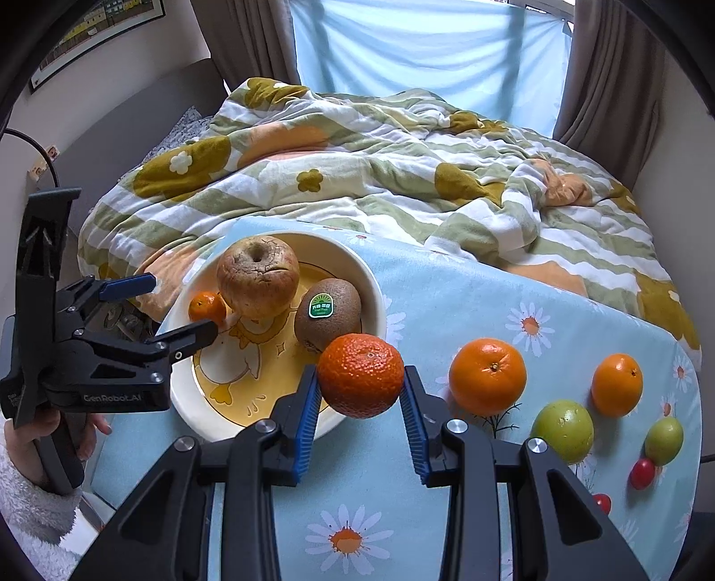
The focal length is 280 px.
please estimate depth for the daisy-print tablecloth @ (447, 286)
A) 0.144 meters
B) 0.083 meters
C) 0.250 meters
C) 0.250 meters
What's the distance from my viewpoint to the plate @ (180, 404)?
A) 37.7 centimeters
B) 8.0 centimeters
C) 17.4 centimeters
C) 17.4 centimeters
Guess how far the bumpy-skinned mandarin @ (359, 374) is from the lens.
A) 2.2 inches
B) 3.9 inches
B) 3.9 inches
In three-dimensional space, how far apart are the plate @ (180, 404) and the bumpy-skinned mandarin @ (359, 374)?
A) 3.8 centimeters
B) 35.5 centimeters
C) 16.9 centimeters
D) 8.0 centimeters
C) 16.9 centimeters
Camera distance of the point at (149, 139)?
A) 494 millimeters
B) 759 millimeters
B) 759 millimeters
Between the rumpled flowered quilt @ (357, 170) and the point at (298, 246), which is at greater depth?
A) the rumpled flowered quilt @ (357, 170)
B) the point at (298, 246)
A) the rumpled flowered quilt @ (357, 170)
